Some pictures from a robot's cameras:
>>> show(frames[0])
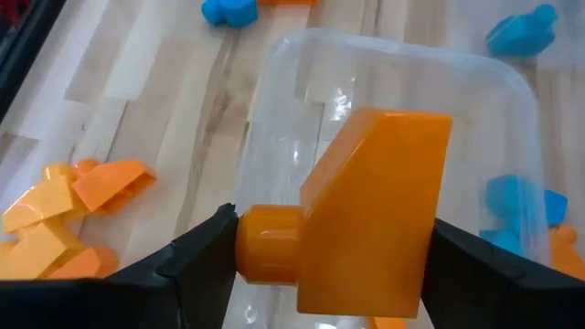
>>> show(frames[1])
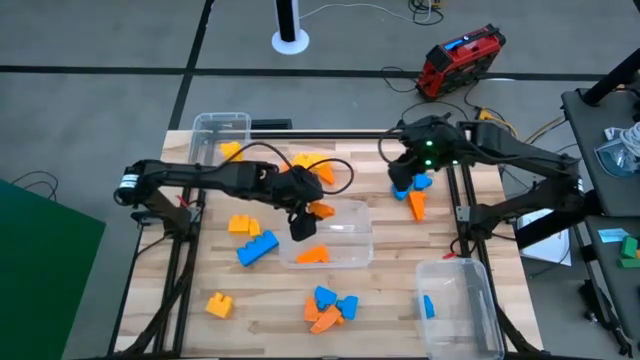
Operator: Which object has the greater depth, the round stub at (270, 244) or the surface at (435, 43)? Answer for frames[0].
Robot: That would be the surface at (435, 43).
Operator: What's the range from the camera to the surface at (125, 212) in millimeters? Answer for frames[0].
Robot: The surface at (125, 212) sits about 313mm away.
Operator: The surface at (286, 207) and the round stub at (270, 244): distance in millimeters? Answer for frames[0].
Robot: My estimate is 14mm.
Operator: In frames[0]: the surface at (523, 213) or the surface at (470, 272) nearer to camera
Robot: That's the surface at (470, 272).
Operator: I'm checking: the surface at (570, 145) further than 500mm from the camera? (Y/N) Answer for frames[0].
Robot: N
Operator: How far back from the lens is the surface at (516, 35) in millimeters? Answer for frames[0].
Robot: Depth: 357mm.
